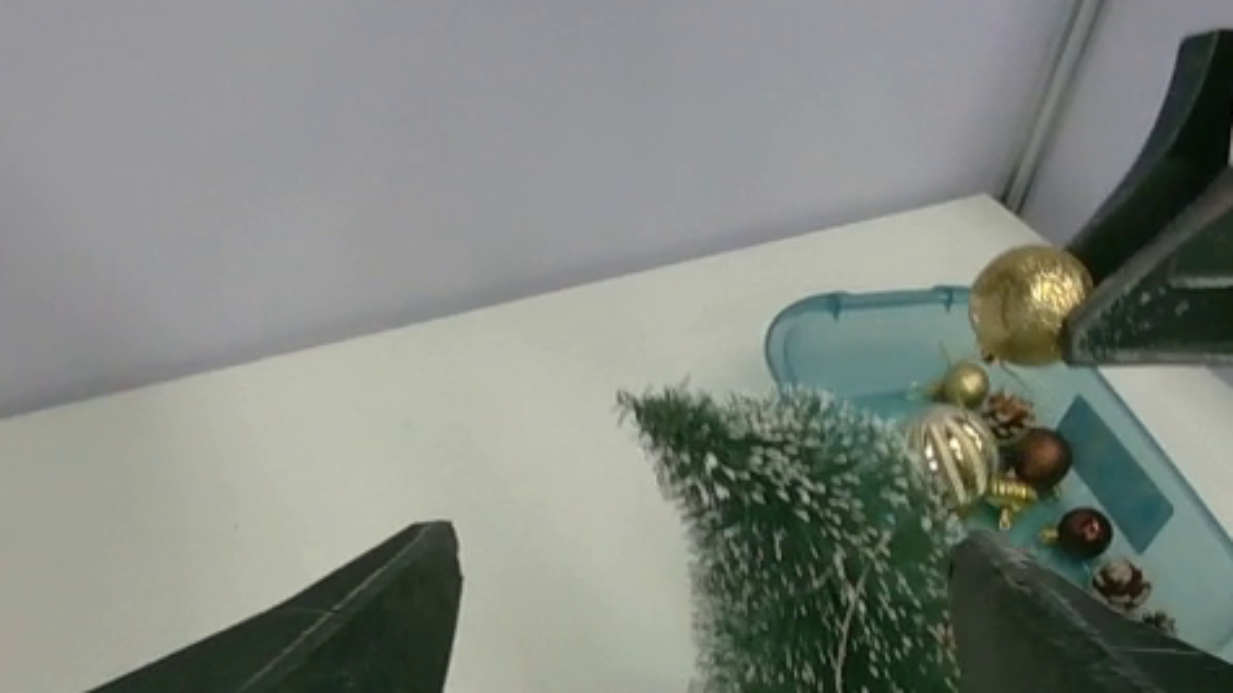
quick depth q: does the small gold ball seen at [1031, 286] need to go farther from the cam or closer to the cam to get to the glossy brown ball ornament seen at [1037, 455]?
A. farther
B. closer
A
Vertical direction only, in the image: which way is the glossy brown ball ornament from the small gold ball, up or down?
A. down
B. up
A
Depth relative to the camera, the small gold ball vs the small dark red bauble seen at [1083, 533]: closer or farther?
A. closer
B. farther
A
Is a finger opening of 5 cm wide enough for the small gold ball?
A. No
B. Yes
B
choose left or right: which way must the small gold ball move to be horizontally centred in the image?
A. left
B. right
A
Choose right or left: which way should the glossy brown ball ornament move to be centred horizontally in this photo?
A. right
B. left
B
